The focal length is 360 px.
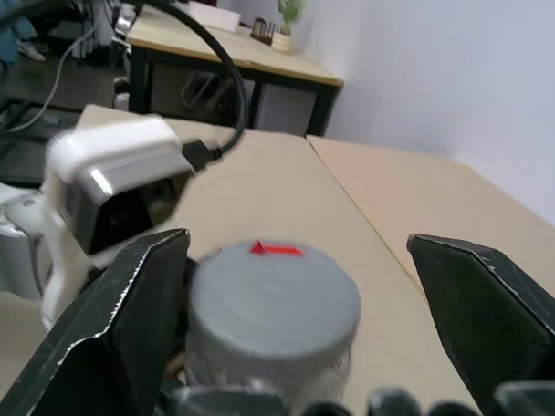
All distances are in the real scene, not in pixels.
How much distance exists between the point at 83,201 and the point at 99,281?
59mm

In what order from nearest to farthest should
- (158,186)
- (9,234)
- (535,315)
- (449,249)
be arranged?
(535,315) → (449,249) → (158,186) → (9,234)

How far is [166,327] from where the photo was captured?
3.24 inches

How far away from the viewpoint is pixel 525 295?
0.065m

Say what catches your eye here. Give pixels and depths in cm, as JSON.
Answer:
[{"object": "flat round grey ribbed lid", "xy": [274, 296], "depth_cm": 8.8}]

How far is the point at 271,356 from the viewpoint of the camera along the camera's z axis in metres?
0.075

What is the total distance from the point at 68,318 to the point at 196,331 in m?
0.030

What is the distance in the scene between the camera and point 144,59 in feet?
3.512

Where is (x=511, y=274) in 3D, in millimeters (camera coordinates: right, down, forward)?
(45, 13, 69)

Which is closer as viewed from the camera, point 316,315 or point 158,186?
point 316,315

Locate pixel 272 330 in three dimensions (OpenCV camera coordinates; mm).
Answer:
(-1, 27, 80)

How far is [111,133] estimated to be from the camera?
0.122m

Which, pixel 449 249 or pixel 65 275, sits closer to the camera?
pixel 449 249

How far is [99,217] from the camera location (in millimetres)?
117

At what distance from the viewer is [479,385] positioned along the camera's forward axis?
7.3 centimetres

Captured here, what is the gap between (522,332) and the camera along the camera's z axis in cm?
6.3

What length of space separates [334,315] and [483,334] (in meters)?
0.031
